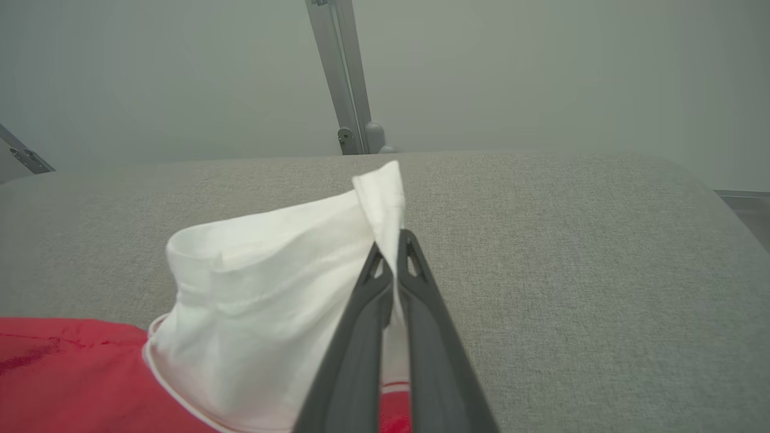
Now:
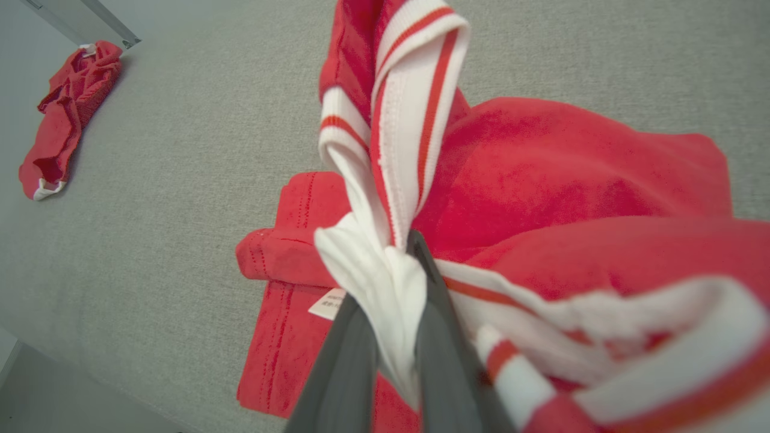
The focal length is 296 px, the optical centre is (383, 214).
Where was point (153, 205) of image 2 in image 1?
out of view
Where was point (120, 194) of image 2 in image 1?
out of view
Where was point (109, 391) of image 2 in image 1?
out of view
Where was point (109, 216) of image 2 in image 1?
out of view
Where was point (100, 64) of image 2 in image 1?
out of view
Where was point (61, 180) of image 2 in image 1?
out of view
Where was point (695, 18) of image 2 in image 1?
[474, 297]
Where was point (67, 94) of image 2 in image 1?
out of view
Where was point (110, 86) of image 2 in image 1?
out of view
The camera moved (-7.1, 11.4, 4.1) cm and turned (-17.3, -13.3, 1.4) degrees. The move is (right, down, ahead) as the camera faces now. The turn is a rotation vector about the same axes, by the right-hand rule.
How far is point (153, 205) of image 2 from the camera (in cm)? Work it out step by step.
Same point in image 1: out of view, so can't triangulate
Depth ≈ 25.9 cm
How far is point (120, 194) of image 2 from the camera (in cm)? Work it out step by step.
Same point in image 1: out of view, so can't triangulate
Depth ≈ 28.4 cm
